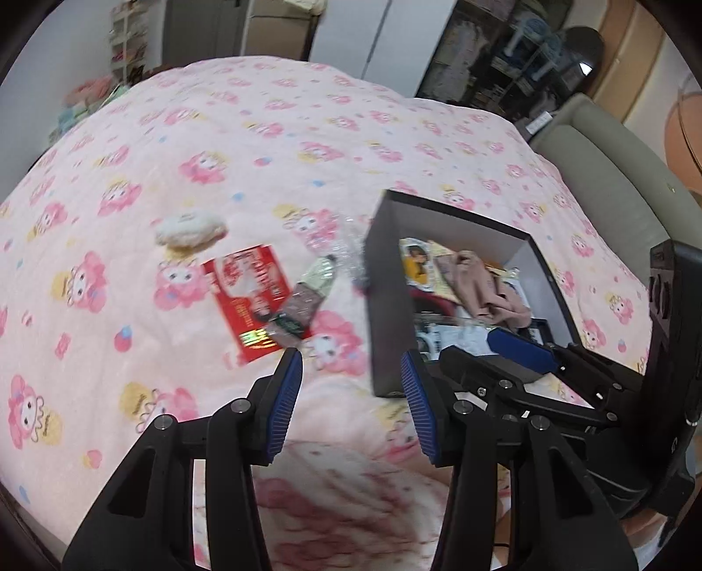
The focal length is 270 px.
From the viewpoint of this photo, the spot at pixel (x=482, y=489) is 44 mm away.
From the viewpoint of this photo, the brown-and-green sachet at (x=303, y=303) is 306 mm away.
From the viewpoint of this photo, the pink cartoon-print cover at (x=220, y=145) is 417 mm away.
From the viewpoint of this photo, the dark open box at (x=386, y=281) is 297 mm away.
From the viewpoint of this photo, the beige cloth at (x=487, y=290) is 345 mm away.
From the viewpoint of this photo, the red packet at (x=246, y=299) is 298 mm away.
